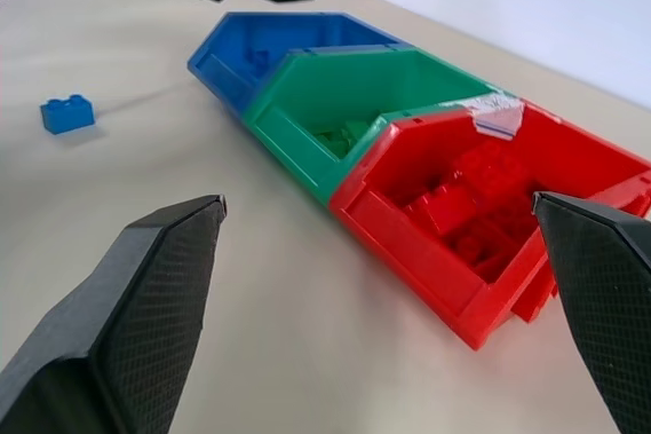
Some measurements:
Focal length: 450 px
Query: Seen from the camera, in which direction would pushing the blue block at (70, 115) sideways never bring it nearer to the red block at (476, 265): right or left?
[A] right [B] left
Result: [B] left
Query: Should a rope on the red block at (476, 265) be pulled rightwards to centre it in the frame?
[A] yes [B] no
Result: [B] no
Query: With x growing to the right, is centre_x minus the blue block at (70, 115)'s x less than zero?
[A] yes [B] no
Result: [B] no
